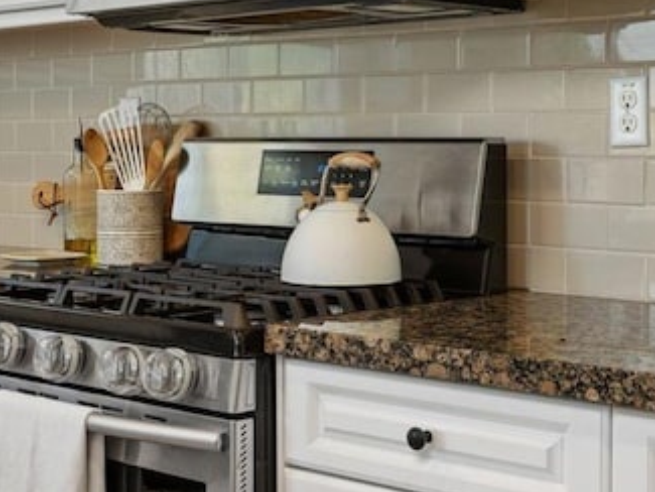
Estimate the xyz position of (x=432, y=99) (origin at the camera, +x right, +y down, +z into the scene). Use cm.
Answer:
(19, -26, 244)

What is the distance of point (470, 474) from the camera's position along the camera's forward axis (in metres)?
1.69

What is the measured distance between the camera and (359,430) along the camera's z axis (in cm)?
180

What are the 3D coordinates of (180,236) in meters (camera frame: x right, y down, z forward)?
(-0.30, -0.02, 2.77)

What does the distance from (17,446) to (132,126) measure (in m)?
0.86

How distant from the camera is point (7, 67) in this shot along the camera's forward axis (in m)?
3.29

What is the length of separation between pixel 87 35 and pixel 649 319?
162cm

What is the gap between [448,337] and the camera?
1.77 metres

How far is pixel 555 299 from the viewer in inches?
87.3

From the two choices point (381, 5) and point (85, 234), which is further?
point (85, 234)

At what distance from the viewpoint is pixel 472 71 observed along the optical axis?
2384 millimetres

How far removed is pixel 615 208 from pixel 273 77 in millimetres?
811

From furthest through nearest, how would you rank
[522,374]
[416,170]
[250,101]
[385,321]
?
[250,101]
[416,170]
[385,321]
[522,374]

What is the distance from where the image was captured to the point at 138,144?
109 inches

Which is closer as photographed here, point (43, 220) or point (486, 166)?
point (486, 166)

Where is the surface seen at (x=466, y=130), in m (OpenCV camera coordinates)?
(0.25, -0.20, 2.40)

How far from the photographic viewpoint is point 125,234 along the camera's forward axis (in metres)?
2.67

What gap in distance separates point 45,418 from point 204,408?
0.32 meters

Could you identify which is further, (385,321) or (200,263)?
(200,263)

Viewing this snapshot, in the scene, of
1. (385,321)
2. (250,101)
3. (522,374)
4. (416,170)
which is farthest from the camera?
(250,101)

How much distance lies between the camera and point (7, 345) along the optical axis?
2209 mm

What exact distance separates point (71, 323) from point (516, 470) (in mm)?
795

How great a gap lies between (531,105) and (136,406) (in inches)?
33.1
